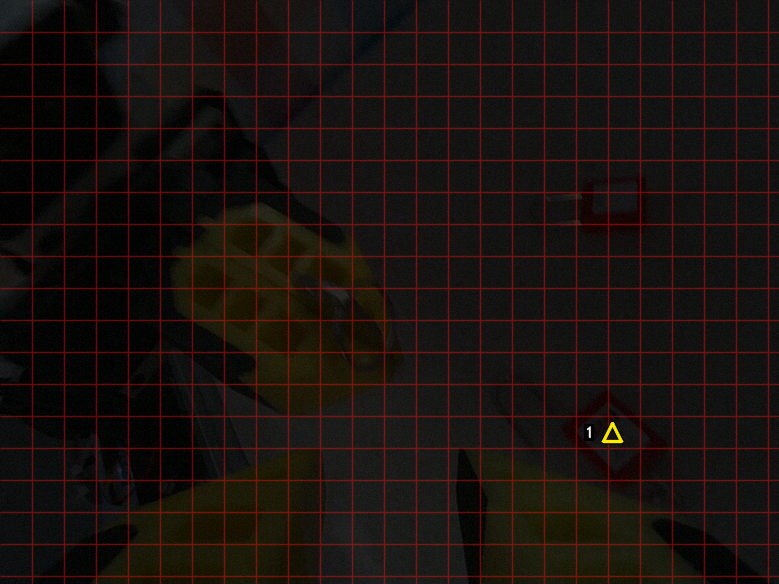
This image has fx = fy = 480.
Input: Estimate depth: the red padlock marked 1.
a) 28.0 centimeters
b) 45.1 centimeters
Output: a
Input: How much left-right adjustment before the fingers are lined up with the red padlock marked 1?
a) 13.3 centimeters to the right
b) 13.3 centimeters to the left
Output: a
